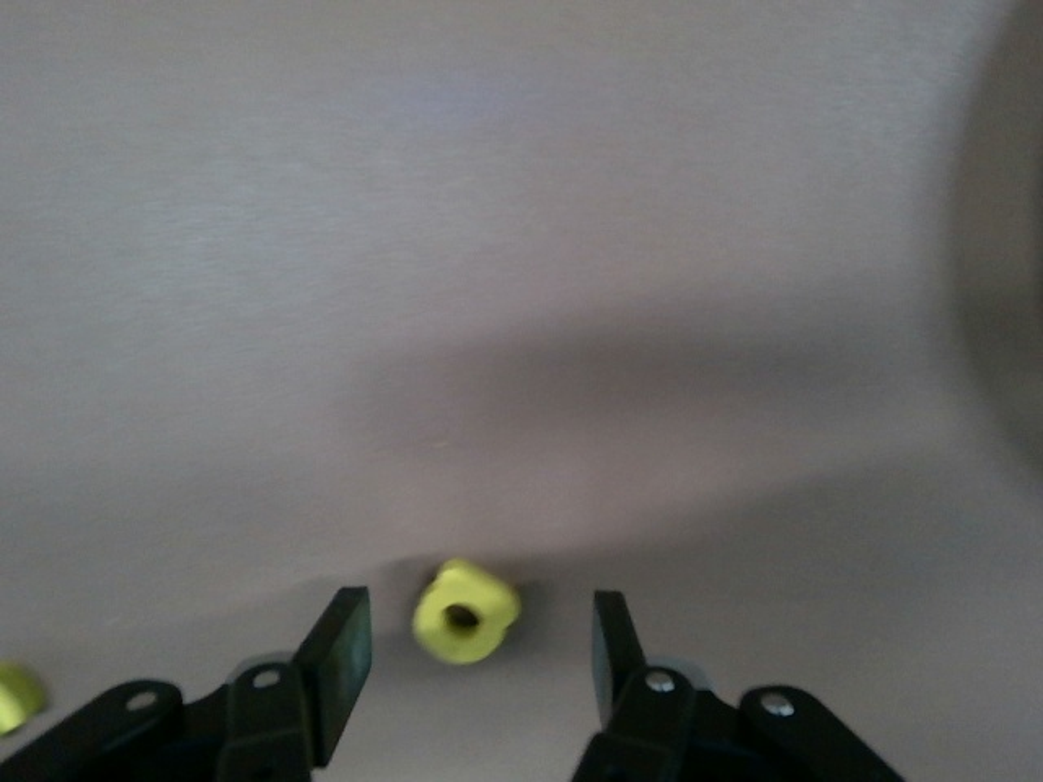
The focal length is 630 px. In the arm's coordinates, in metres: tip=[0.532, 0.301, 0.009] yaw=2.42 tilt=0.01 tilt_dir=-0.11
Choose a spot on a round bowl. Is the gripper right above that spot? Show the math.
Round bowl: pixel (465, 613)
Where the gripper would land: (486, 606)
Error right in the picture ~ -0.006 m
Error up in the picture ~ -0.004 m
Picture right, in the arm's axes = (cos(yaw), sin(yaw)) = (cos(2.42), sin(2.42)) = (-0.751, 0.661)
Picture up, in the arm's axes = (-sin(yaw), cos(yaw)) = (-0.661, -0.751)
Move = error right * picture right + error up * picture up = -0.006 * (-0.751, 0.661) + (-0.004) * (-0.661, -0.751) = (0.007, -0.001) m
Target = tip + move = (0.532, 0.301) + (0.007, -0.001) = (0.539, 0.300) m
Distance to move = sqrt(0.007**2 + (-0.001)**2) = 0.007 m
Lined up (within 0.02 m)? 0.007 < 0.02, so yes
